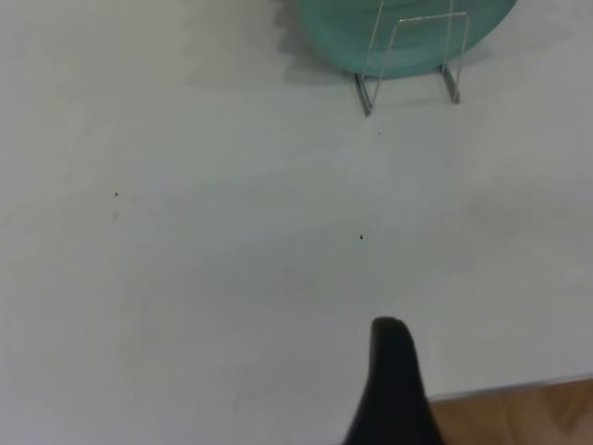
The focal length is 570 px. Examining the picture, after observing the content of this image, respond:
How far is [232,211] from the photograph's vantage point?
1.598 feet

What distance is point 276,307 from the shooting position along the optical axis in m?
0.446

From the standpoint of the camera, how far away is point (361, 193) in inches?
19.33

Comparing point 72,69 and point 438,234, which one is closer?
point 438,234

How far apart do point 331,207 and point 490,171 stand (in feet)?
0.470

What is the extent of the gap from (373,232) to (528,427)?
18.4 centimetres

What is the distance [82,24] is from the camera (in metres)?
0.592

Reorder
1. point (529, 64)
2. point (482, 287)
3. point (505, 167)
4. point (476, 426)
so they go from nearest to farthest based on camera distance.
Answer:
point (476, 426)
point (482, 287)
point (505, 167)
point (529, 64)

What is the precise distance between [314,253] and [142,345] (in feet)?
0.500

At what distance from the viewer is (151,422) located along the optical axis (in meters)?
0.410

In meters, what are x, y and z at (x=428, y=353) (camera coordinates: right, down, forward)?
(0.094, 0.093, 0.426)

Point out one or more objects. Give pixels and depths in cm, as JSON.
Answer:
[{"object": "wooden floor strip", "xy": [519, 417], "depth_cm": 40.7}]

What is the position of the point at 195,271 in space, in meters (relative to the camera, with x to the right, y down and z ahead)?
(-0.087, 0.034, 0.463)

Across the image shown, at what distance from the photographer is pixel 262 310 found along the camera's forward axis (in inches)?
17.55

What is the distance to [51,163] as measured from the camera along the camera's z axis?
516mm

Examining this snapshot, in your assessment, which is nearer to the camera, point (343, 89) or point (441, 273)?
point (441, 273)

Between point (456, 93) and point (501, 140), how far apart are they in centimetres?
6.3

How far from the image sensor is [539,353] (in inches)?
16.67
